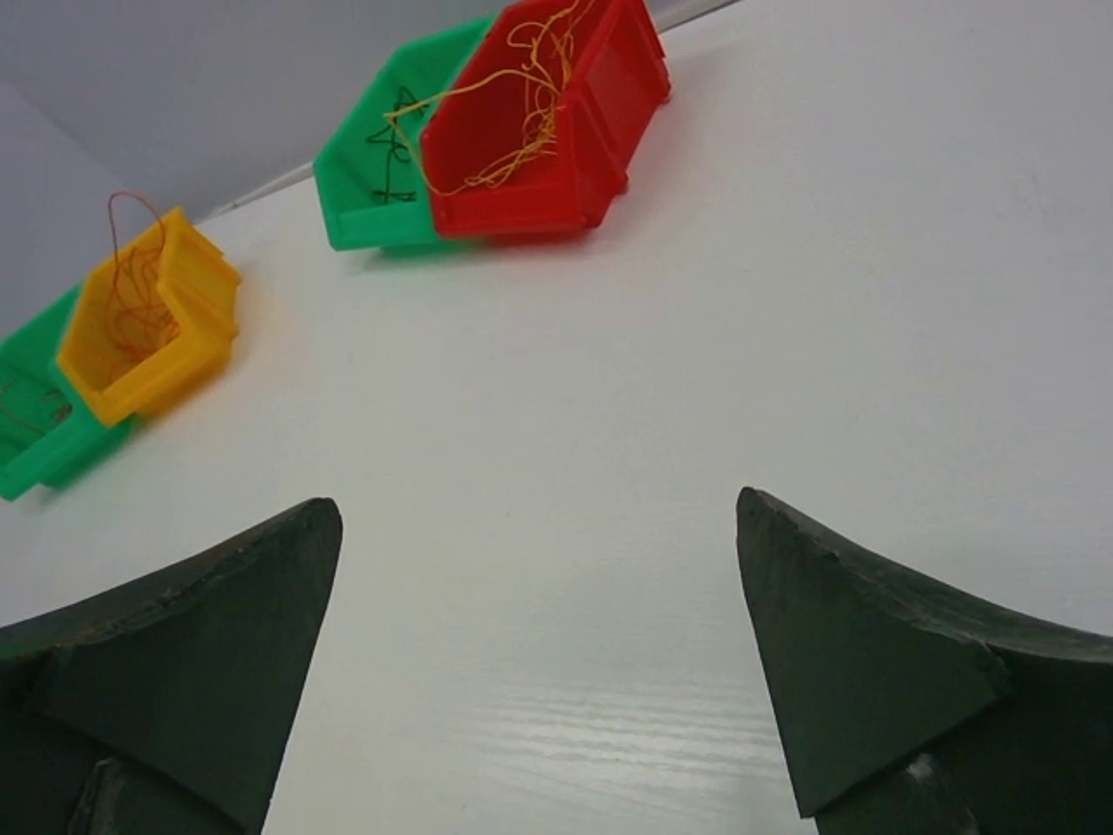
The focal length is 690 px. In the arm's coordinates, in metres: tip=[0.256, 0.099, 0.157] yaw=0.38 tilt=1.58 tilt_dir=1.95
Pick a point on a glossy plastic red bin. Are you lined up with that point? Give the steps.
Glossy plastic red bin: at (562, 192)
Where the gripper would land, going straight down: (740, 702)
Error right in the image ≈ -0.038 m
Error up in the image ≈ 0.281 m
Image right, in the arm's axes = (cos(yaw), sin(yaw)) = (cos(0.38), sin(0.38)) = (0.929, 0.371)
Image up, in the arm's axes = (-sin(yaw), cos(yaw)) = (-0.371, 0.929)
Move = error right × image right + error up × image up = -0.038 × (0.929, 0.371) + 0.281 × (-0.371, 0.929) = (-0.140, 0.247) m
Target = tip + move = (0.256, 0.099) + (-0.140, 0.247) = (0.116, 0.346) m
Distance to move = √((-0.140)² + 0.247²) = 0.284 m
Lined up (within 0.02 m)? 0.284 ≥ 0.02, so no
